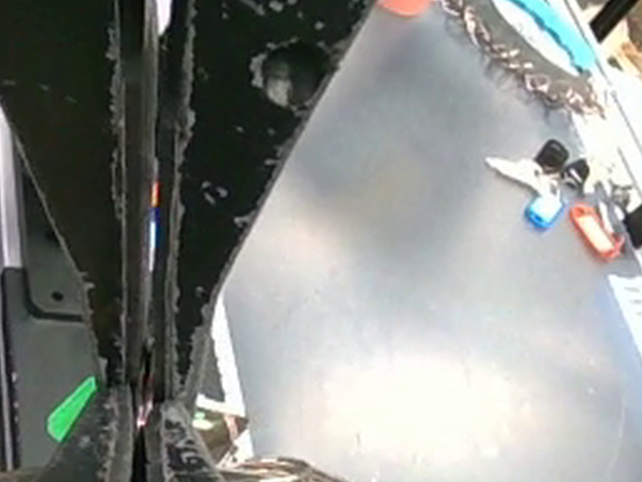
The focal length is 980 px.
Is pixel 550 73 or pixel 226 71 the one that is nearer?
pixel 226 71

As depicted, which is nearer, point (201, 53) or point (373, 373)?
point (201, 53)

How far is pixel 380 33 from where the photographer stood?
818mm

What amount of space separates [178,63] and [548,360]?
61.0 centimetres

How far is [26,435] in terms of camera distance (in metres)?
0.46

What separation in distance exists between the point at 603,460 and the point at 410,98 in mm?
307

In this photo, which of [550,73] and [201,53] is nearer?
[201,53]

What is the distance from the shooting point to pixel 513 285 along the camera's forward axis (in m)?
0.71

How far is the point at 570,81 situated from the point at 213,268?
0.83m

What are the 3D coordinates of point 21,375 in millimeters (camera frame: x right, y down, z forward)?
(-152, 69, 478)

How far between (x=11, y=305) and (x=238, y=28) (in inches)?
17.12

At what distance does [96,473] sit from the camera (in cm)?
10.3

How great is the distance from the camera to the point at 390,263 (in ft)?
2.19

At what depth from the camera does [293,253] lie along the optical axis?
0.63 metres

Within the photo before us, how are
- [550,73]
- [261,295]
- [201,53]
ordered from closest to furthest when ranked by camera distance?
[201,53] → [261,295] → [550,73]

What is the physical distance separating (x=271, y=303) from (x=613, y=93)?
1.598 ft

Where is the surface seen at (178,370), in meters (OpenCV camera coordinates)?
(-0.021, 0.019, 0.141)

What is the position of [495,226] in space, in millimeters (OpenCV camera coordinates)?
(125, -10, 746)

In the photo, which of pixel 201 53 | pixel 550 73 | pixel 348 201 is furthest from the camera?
pixel 550 73

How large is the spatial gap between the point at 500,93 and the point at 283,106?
77.2cm

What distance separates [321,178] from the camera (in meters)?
0.68

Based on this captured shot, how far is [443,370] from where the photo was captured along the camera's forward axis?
0.63 m

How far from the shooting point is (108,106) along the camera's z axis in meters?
0.10
